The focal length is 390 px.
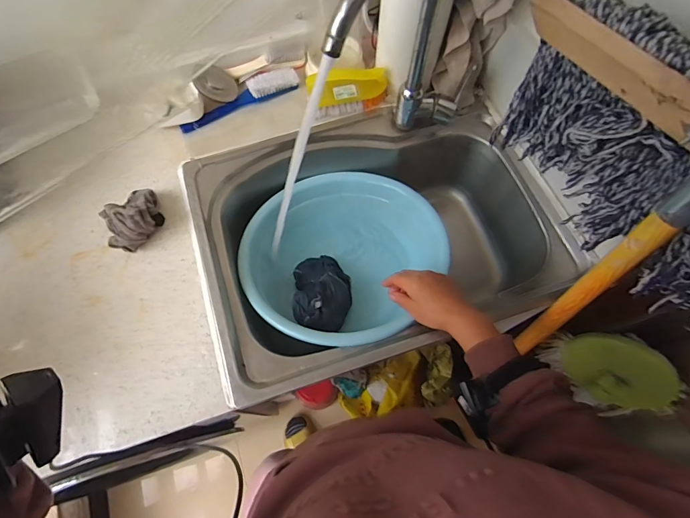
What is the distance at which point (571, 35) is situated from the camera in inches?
15.21

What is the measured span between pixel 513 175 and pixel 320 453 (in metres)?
0.54

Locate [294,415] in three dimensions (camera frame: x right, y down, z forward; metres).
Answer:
(-0.172, 0.526, 1.311)

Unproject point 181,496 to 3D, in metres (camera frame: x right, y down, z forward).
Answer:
(-0.808, 1.165, 1.892)

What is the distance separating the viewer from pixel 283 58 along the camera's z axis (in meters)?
0.72

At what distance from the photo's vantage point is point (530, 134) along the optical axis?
536 millimetres

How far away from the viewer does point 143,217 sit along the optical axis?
1.881ft

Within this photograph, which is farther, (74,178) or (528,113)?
(74,178)

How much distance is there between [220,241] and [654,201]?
558mm

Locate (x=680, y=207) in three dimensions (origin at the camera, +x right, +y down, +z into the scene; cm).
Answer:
(29.5, -4.5, 36.2)

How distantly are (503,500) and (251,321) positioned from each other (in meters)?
0.43

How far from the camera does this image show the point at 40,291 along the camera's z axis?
586 mm

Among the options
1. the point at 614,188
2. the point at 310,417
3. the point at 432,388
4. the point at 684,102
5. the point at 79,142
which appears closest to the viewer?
the point at 684,102

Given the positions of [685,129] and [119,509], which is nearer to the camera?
[685,129]

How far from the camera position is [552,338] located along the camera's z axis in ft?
2.39

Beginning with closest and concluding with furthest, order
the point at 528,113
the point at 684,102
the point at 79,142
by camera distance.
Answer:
the point at 684,102, the point at 528,113, the point at 79,142

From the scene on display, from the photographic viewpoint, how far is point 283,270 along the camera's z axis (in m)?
0.76

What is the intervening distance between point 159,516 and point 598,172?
84.72 inches

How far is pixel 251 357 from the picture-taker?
563 millimetres

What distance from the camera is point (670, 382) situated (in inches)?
24.98

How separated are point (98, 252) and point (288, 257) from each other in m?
0.33

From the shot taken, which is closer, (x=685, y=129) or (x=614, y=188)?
(x=685, y=129)

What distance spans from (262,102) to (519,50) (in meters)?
0.44
